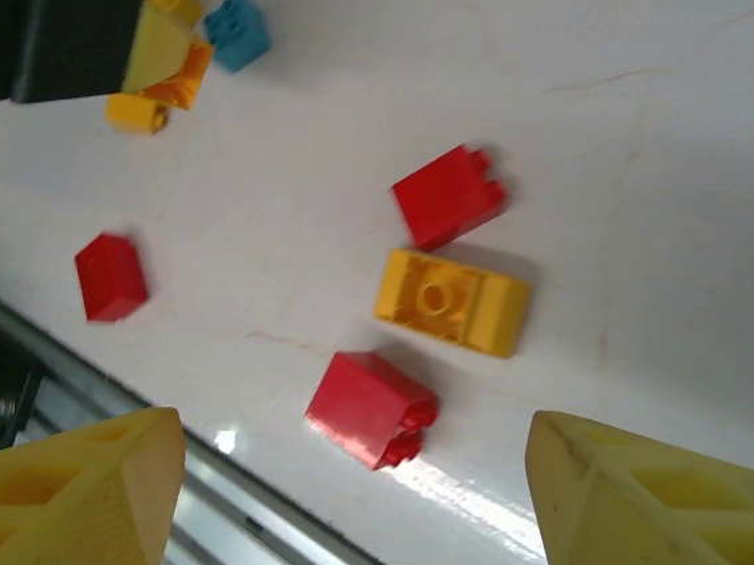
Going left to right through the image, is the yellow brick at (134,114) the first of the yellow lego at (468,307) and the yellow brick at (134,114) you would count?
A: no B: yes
B

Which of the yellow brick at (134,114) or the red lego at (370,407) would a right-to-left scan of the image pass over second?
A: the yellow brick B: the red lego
A

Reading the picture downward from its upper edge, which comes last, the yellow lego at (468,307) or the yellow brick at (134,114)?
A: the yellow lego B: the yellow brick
A

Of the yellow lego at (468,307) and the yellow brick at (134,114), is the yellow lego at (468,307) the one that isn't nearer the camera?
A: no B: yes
A

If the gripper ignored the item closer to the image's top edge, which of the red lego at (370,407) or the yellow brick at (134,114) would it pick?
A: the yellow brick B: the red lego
B

